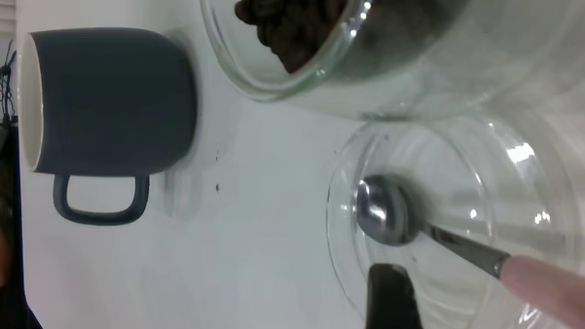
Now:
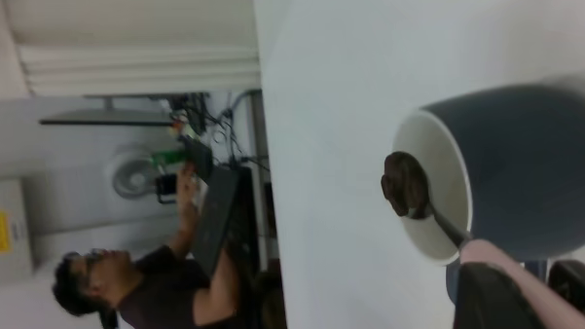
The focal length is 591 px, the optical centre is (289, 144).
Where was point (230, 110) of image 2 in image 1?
[7, 66]
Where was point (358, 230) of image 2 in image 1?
hidden
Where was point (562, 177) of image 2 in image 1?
[134, 100]
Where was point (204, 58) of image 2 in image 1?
out of view
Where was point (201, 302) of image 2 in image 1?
out of view
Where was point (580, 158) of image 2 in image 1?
[156, 87]
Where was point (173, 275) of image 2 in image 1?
out of view
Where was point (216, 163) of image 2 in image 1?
out of view
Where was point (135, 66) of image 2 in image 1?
out of view
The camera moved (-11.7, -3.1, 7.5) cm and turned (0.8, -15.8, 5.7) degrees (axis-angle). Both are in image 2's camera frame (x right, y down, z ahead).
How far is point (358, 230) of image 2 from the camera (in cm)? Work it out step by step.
Same point in image 1: hidden, so can't triangulate
Estimated depth ≈ 60.5 cm
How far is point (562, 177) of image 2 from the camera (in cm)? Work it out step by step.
Same point in image 1: (134, 100)
Lens distortion: small
With the camera's turn undone = (134, 100) rotated by (-0.8, 15.8, -5.7) degrees = (297, 117)
Disparity in x = 297 - 562 = -265 px
Pixels from centre = 297 - 289 = 8 px
Depth = (focal length × move right - pixels from centre × move ahead) / disparity = (591 × (-11.7) - 8 × 7.5) / (-265) = (-6914.7 - 60) / (-265) = -6974.7 / (-265) = 26.3 cm
